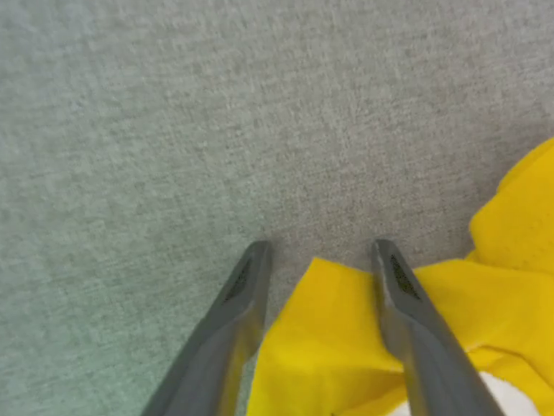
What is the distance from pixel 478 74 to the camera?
0.091 m

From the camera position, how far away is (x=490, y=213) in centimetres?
9.3

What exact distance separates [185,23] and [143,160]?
0.115ft

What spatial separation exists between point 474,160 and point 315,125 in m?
0.048

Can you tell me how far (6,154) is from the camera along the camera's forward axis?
9.1 cm

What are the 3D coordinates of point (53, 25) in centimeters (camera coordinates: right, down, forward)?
(-5.2, -4.3, 8.9)

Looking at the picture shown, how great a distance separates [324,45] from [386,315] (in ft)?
0.228

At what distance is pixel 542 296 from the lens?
8.2 centimetres

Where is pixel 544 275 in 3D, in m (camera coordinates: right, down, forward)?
(0.070, 0.018, 0.083)

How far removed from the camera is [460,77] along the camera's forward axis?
91 millimetres

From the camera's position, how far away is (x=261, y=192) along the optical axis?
0.094 m

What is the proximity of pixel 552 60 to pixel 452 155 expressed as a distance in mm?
43

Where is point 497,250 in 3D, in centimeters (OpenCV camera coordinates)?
(6.1, 1.2, 9.1)

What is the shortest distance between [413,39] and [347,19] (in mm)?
19

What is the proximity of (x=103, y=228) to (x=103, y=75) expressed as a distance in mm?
37

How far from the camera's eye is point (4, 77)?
90 millimetres

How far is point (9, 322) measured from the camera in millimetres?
97

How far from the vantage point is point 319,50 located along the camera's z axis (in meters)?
0.090
